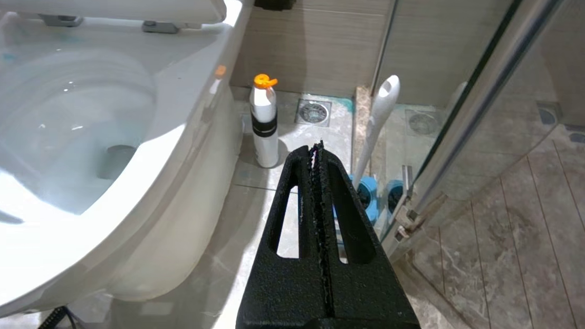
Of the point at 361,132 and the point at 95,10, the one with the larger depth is the point at 361,132.
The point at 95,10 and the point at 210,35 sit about 19 cm from each other.
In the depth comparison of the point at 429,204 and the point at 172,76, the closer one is the point at 429,204.
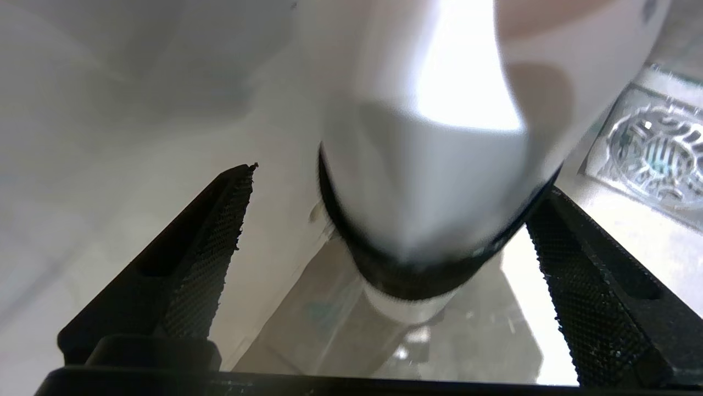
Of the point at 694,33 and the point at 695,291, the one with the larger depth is the point at 694,33.
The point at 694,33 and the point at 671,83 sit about 4 cm from each other.
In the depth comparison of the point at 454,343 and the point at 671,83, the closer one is the point at 454,343.
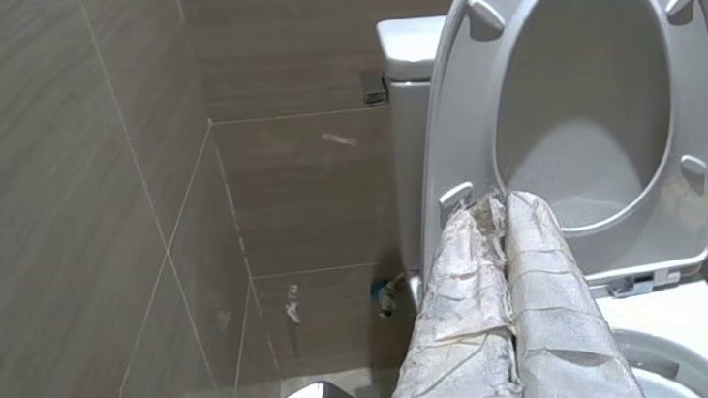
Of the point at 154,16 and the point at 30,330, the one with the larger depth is the point at 154,16.
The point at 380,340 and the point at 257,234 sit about 36 cm from each other.
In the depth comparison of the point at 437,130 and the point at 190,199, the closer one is the point at 437,130.
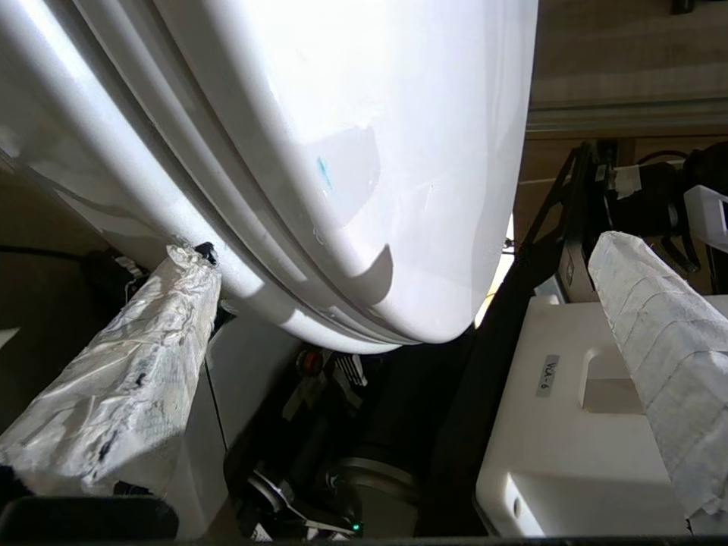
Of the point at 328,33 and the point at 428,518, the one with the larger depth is the point at 428,518.
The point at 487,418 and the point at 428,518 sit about 8 cm from each other.
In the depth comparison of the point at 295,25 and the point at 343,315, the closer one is the point at 295,25.
